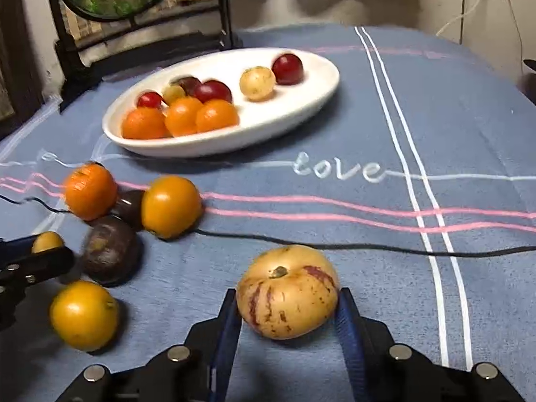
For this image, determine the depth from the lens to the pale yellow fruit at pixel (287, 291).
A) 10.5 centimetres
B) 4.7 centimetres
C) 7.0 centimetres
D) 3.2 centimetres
A)
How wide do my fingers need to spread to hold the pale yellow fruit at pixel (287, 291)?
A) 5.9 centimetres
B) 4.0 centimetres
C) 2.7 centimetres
B)
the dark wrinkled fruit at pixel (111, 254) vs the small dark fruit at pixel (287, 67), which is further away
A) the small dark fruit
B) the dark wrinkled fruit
A)
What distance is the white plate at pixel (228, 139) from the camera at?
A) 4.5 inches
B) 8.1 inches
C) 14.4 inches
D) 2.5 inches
B)
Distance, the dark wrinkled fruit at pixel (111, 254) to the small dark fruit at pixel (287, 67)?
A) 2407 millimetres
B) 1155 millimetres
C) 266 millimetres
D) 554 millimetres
C)
